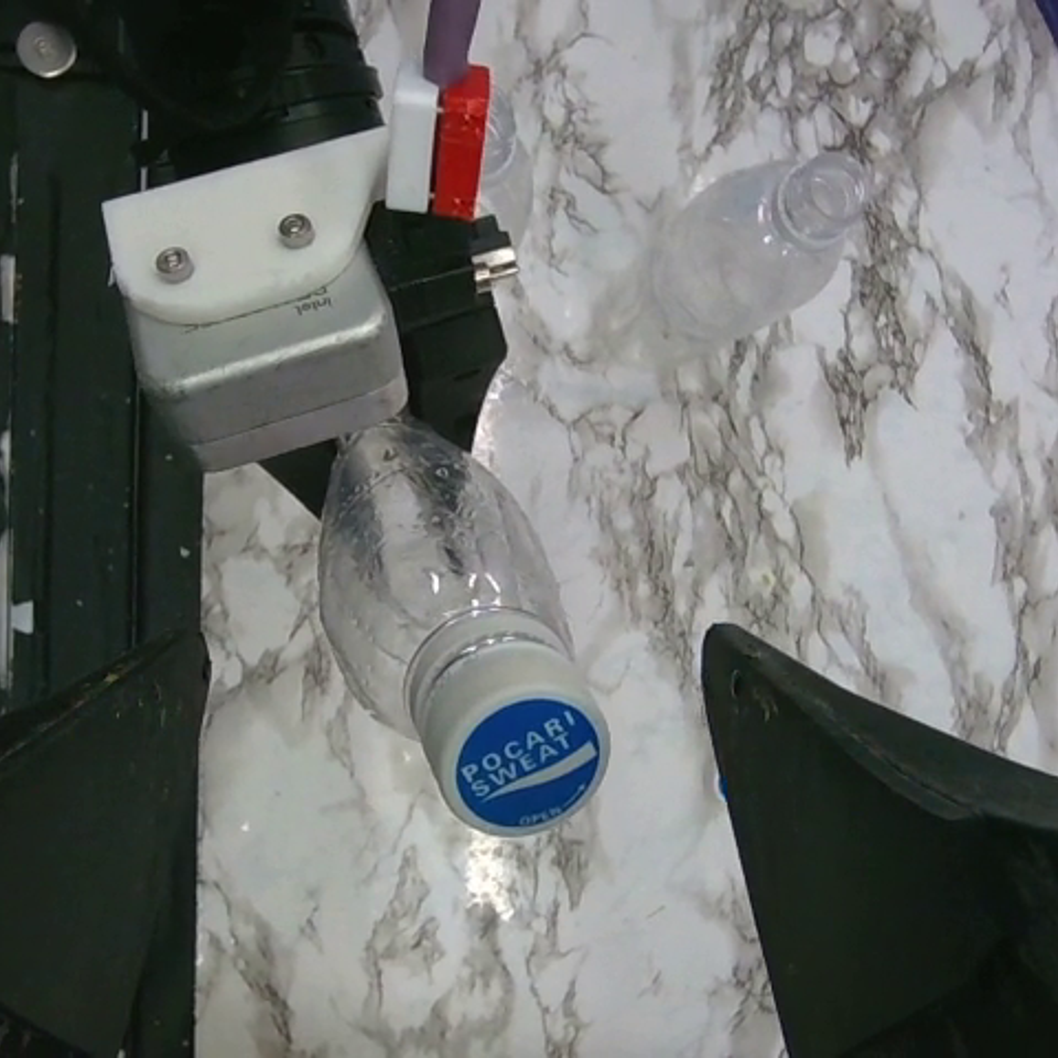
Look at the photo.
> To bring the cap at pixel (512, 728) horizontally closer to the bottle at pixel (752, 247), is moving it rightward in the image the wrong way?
no
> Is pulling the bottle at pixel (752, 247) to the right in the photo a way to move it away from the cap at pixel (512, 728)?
yes
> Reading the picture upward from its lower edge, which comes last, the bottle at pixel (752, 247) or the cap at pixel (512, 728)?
the bottle
